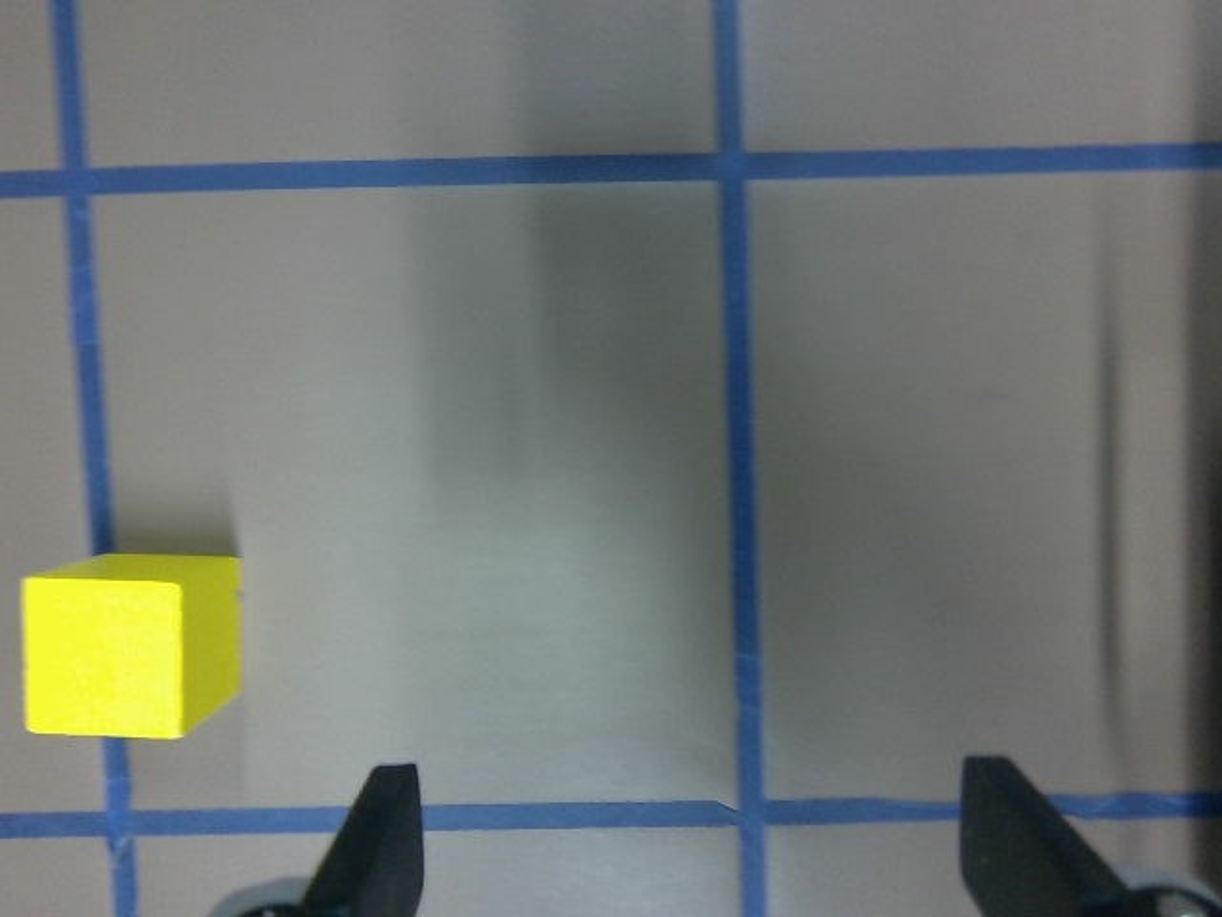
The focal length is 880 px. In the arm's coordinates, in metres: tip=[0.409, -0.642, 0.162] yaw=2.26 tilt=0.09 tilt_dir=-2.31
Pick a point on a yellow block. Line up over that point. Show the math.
Yellow block: at (130, 644)
Spot straight below the gripper: (656, 608)
Gap right in the image ≈ -0.180 m
Gap up in the image ≈ -0.006 m
Image right, in the arm's axes = (cos(yaw), sin(yaw)) = (cos(2.26), sin(2.26)) = (-0.636, 0.772)
Image up, in the arm's axes = (-sin(yaw), cos(yaw)) = (-0.772, -0.636)
Move = gap right × image right + gap up × image up = -0.180 × (-0.636, 0.772) + (-0.006) × (-0.772, -0.636) = (0.119, -0.135) m
Goal = tip + move = (0.409, -0.642) + (0.119, -0.135) = (0.528, -0.777) m
Distance to move = √(0.119² + (-0.135)²) = 0.180 m
Already lined up (within 0.02 m)? 0.180 ≥ 0.02, so no
